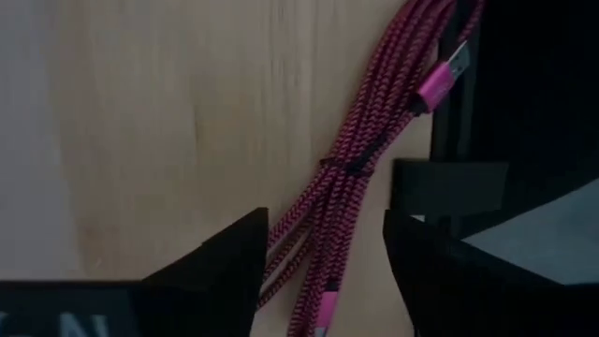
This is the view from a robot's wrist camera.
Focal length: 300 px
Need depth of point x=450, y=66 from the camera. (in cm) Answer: 12.3 cm
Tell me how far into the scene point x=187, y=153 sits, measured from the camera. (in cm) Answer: 12.6 cm
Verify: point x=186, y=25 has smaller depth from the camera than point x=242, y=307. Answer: No
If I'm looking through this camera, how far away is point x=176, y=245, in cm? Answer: 13.3 cm
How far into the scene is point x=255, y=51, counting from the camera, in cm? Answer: 12.4 cm
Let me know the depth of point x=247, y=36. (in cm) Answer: 12.2 cm
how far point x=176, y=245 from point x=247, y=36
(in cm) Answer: 9.4 cm
